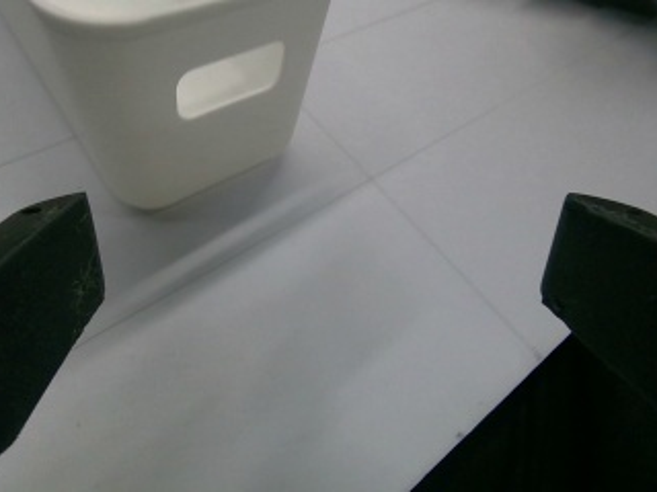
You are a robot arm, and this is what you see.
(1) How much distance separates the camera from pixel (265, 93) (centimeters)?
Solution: Approximately 16.1cm.
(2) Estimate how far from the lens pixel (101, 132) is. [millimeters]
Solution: 135mm, roughly.
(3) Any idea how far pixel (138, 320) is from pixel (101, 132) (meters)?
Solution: approx 0.070m
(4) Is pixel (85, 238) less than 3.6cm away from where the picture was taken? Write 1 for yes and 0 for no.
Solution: 0
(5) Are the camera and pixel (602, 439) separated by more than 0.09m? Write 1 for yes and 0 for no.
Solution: 1
